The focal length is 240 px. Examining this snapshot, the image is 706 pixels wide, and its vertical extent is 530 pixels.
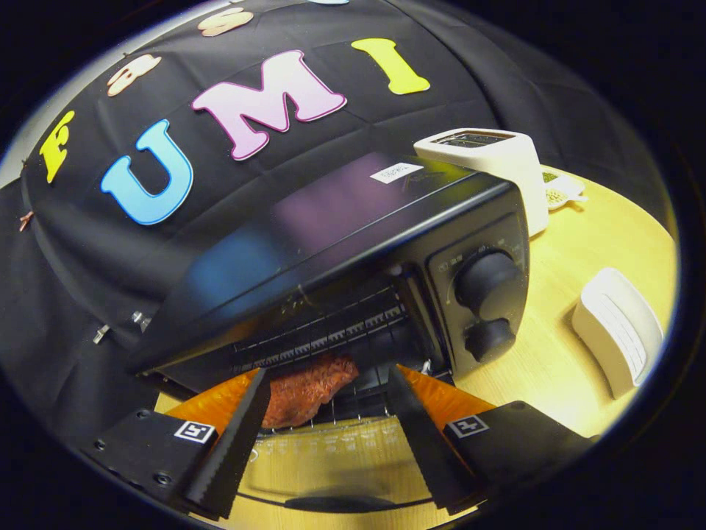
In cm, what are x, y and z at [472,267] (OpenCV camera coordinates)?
(5.5, 0.1, 10.1)

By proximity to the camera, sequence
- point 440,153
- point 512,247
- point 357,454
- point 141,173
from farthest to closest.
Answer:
1. point 141,173
2. point 440,153
3. point 357,454
4. point 512,247

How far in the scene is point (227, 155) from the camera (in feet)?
1.76

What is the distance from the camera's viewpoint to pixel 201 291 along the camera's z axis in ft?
0.54

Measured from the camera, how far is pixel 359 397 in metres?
0.20

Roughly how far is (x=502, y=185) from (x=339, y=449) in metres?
0.28

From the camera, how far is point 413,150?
2.071ft

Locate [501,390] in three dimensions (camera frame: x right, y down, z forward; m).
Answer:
(0.147, 0.131, 0.164)

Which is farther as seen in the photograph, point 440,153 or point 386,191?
point 440,153

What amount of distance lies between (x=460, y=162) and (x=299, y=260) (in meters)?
0.26

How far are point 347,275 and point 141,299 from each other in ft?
3.15

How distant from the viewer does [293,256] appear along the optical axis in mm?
125

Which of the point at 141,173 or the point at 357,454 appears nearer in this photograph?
the point at 357,454

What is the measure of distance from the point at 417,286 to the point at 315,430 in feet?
0.72

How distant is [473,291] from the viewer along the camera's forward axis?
0.10 metres

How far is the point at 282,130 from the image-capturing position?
536 mm

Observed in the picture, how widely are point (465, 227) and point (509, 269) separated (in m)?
0.03

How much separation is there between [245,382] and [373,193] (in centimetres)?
15.5

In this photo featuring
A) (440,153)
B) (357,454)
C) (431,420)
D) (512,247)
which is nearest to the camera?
(431,420)

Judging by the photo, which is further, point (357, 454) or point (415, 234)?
point (357, 454)

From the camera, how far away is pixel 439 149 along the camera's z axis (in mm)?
293

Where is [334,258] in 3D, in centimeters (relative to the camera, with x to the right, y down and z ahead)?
(-0.8, -0.3, 10.2)

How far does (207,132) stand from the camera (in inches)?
18.98
